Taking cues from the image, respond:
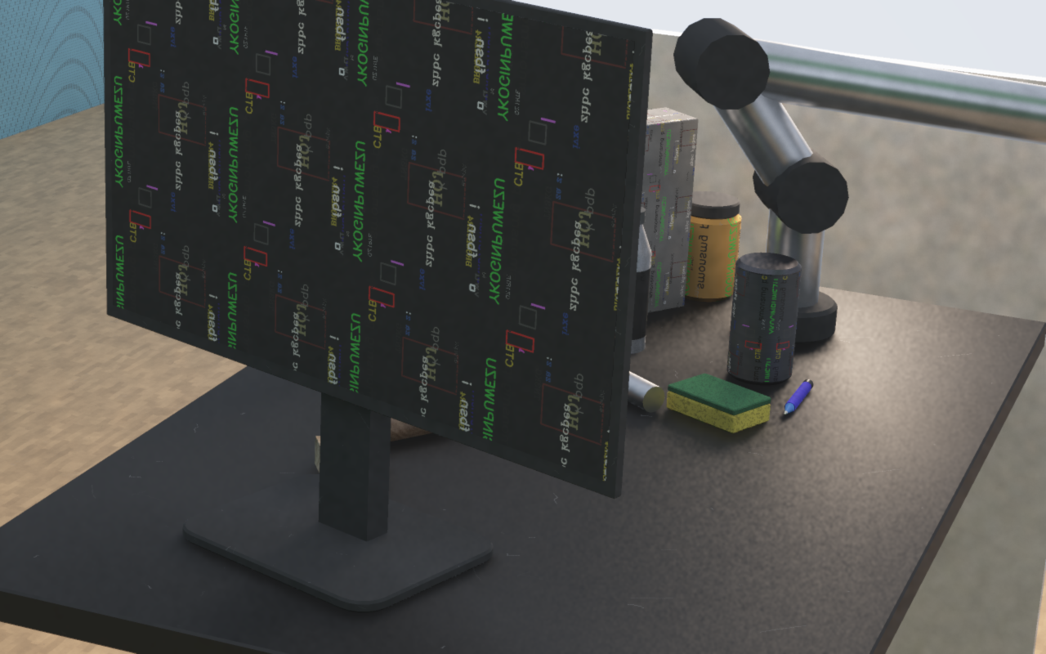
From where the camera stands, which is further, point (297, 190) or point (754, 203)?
point (754, 203)

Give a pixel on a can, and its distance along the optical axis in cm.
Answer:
(764, 318), 224.8 cm

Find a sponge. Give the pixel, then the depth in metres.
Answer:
(718, 403), 2.150 metres

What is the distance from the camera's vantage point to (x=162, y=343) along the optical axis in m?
5.016

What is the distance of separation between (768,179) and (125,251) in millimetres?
735

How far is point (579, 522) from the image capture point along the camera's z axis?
193.2 cm

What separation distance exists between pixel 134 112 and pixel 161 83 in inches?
1.79

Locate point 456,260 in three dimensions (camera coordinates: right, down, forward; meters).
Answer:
(-0.050, -0.050, 1.702)

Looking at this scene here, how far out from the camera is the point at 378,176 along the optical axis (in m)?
1.735

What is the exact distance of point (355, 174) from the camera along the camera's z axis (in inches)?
68.90

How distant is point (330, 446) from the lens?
185.3 cm

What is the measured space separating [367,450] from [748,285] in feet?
1.848

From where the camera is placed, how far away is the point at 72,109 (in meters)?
6.913

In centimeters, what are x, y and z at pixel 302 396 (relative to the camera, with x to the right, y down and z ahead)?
(-21.3, 6.7, 218.4)

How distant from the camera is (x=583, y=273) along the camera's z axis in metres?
1.625

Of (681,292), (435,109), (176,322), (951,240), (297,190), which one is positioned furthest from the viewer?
(951,240)

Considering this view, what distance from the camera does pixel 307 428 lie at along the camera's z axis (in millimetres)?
2105

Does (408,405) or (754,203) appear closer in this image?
(408,405)

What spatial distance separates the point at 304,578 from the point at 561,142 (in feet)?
1.379
